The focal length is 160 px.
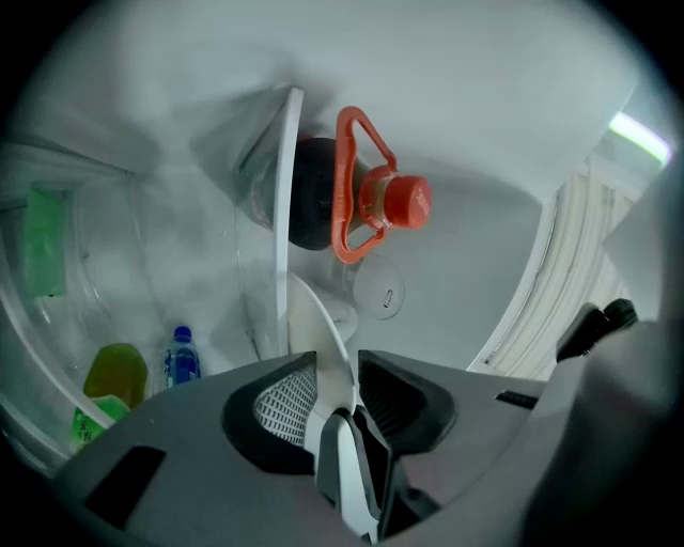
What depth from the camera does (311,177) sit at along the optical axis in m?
0.099

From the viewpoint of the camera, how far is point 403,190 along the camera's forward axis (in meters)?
0.073

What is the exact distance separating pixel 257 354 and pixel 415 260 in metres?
0.386

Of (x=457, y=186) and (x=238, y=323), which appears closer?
(x=457, y=186)

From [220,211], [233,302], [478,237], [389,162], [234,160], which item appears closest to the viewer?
[389,162]

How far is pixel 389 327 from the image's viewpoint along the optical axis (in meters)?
0.290

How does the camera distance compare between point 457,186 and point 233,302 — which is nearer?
point 457,186

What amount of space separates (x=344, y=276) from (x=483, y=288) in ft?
0.825

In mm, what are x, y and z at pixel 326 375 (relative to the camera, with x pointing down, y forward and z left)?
(72, 104, 10)

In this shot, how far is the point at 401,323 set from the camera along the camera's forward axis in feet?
0.888

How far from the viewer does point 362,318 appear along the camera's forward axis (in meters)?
0.332

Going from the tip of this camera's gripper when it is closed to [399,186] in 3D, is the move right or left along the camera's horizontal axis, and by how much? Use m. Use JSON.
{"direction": "right", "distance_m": 0.022}

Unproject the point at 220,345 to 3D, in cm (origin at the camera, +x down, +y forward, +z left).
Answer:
(17.6, 33.0, 29.6)

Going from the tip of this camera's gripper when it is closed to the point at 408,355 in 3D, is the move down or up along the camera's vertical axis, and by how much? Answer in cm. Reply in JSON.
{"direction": "down", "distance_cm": 9.5}

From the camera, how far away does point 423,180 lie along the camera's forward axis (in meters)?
0.074

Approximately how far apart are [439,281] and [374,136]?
0.213 m

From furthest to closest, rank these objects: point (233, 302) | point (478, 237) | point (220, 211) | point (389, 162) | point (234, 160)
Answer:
1. point (233, 302)
2. point (220, 211)
3. point (234, 160)
4. point (478, 237)
5. point (389, 162)

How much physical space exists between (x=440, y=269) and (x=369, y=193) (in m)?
0.185

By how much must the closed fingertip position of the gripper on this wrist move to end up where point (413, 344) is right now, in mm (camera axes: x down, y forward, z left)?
(70, 148, -121)

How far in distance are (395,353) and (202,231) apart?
44.7 centimetres

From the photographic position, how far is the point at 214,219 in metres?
0.262

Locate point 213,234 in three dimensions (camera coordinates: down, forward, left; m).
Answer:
(-0.081, 0.272, 0.254)

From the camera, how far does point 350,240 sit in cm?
33.3

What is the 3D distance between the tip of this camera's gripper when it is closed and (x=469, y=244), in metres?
0.198

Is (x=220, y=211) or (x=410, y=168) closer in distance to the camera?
(x=410, y=168)

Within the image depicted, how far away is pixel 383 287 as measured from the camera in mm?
280

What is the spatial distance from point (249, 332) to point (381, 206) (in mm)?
442
